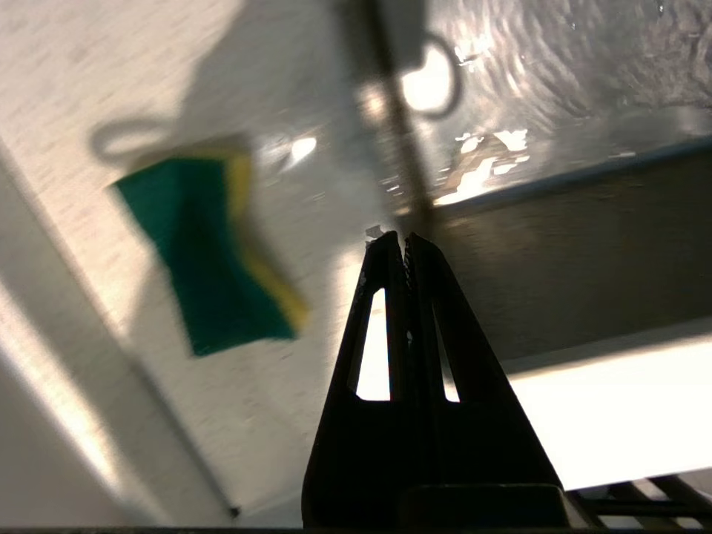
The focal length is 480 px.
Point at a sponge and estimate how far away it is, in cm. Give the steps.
Pixel: (220, 317)
Edges: (176, 157), (248, 342)
Span in pixels = √((248 - 176)² + (342 - 157)²) = 199 px
Physical span ≈ 9.3 cm
Distance from the camera = focal length × physical span / span in pixels = 480 × 9.3 / 199 = 22.4 cm
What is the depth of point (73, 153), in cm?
21.9
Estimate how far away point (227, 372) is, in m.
0.267
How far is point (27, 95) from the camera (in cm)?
20.9
